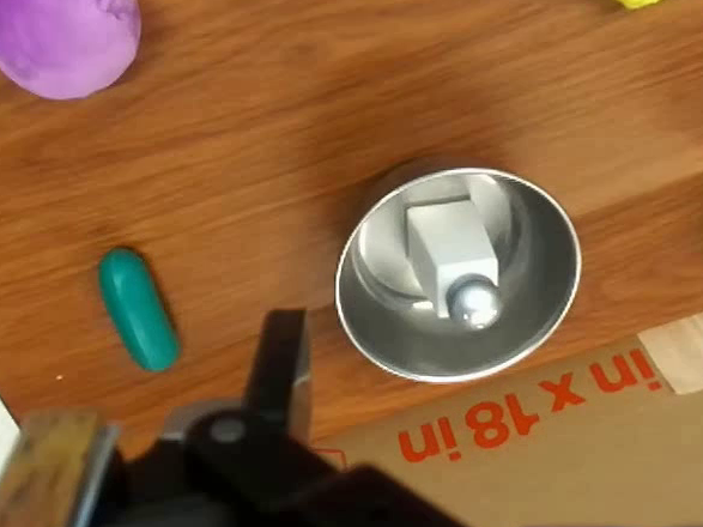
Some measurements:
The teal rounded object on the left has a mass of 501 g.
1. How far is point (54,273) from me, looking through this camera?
447 millimeters
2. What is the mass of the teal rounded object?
The teal rounded object has a mass of 501 g.
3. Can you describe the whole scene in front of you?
A wood-grain surface holds a round metal container with a white block and a shiny silver ball inside it. To its left is a teal rounded object, and a translucent purple object is partly visible in the top left corner. Brown cardboard with upside-down red printing lies at the bottom right, and dark gripper parts show at the bottom left.
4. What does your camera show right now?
I see a shiny metal cup or bowl holding a white block and a silver ball on a wood-grain surface, with a teal rounded object, part of a purple object and some printed cardboard nearby.
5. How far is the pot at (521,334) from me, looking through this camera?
461 millimeters
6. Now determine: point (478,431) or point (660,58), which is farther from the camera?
Point (478,431)
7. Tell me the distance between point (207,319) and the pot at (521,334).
166 millimeters
